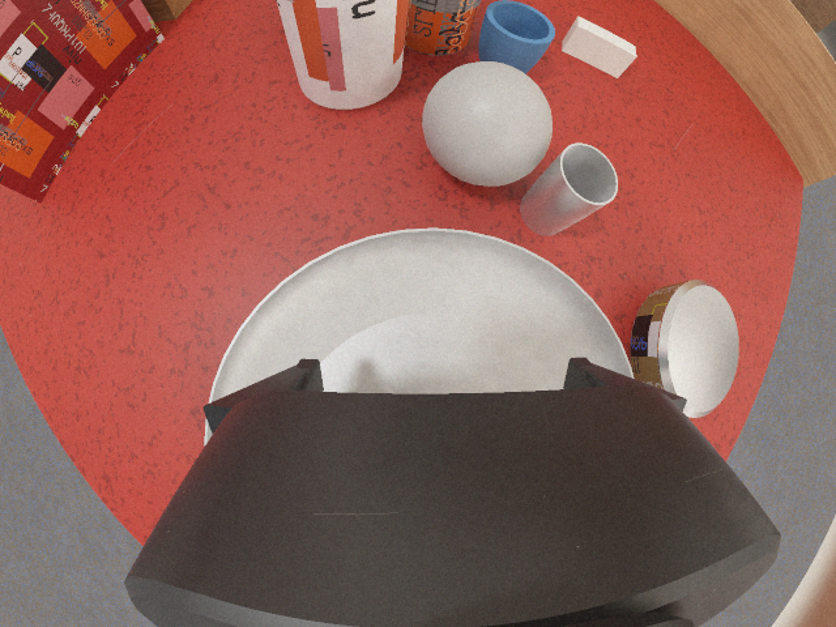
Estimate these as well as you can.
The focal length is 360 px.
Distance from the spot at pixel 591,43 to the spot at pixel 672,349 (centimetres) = 22.7
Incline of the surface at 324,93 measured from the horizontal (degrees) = 90
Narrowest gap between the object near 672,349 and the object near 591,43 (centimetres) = 17.5
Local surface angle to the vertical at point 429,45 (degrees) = 0
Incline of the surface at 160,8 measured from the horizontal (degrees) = 90
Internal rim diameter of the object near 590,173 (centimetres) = 3.0
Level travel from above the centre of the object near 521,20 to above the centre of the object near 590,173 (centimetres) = 12.3
